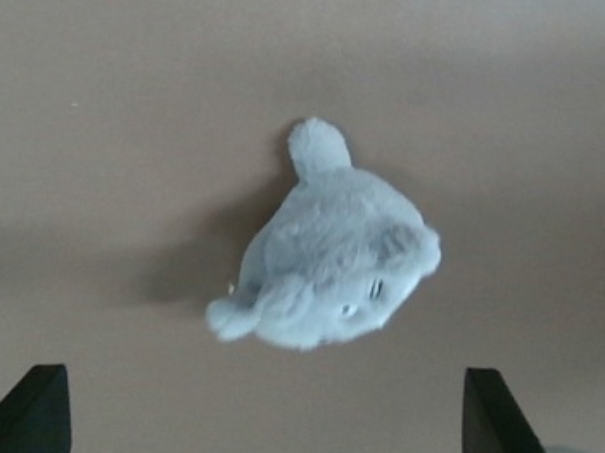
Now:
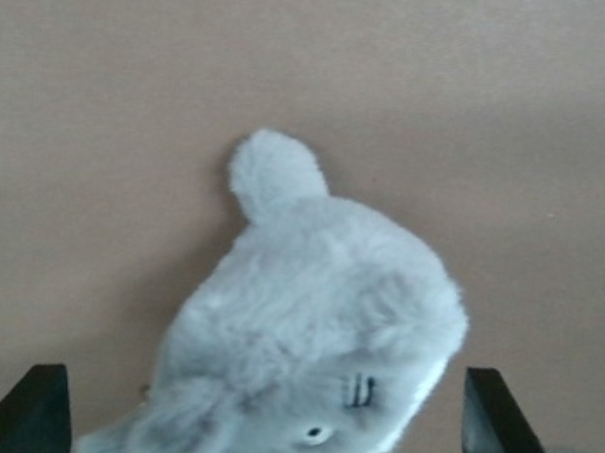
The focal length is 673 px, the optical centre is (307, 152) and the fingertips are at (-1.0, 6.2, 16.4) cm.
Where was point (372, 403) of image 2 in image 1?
[380, 296]
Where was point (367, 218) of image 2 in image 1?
[382, 186]
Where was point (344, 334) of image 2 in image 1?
[372, 256]
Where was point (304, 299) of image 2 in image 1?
[351, 233]
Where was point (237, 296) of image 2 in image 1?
[309, 228]
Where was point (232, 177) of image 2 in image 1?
[291, 148]
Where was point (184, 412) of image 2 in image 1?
[287, 292]
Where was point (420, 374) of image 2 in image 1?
[409, 281]
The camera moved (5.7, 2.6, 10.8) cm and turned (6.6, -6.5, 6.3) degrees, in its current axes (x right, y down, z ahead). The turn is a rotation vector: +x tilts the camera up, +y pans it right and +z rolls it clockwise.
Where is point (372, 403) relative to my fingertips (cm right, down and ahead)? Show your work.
Match in image 1: (380, 296)
Lens distortion: small
Without the rotation = (380, 296) rotated by (-6.6, 6.5, -6.3) degrees = (483, 370)
Parallax in x = 483 − 372 = 111 px
Pixels from centre = 483 − 307 = 176 px
Depth = (focal length × move right − pixels from centre × move ahead) / parallax = (673 × 5.7 − 176 × 10.8) / 111 = (3836.1 − 1900.8) / 111 = 1935.3 / 111 = 17.4 cm
Right of the camera = (x − centre x) × depth / focal length = (372 − 307) × 17.4 / 673 = 1.7 cm
Down from the camera = (y − centre y) × depth / focal length = (403 − 152) × 17.4 / 673 = 6.5 cm
Offset = (right, down, depth) − fingertips = (1.7, 6.5, 17.4) − (-1.0, 6.2, 16.4) = (2.7, 0.3, 1.0) cm
Would the fingertips close on that exact spot? maybe
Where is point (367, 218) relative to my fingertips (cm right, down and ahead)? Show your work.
Match in image 1: (382, 186)
Lens distortion: small
Without the rotation = (382, 186) rotated by (-6.6, 6.5, -6.3) degrees = (470, 253)
Parallax in x = 470 − 367 = 103 px
Pixels from centre = 470 − 307 = 163 px
Depth = (focal length × move right − pixels from centre × move ahead) / parallax = (673 × 5.7 − 163 × 10.8) / 103 = (3836.1 − 1760.4) / 103 = 2075.7 / 103 = 20.2 cm
Right of the camera = (x − centre x) × depth / focal length = (367 − 307) × 20.2 / 673 = 1.8 cm
Down from the camera = (y − centre y) × depth / focal length = (218 − 152) × 20.2 / 673 = 2.0 cm
Offset = (right, down, depth) − fingertips = (1.8, 2.0, 20.2) − (-1.0, 6.2, 16.4) = (2.8, -4.2, 3.8) cm
Would the fingertips close on that exact spot? no
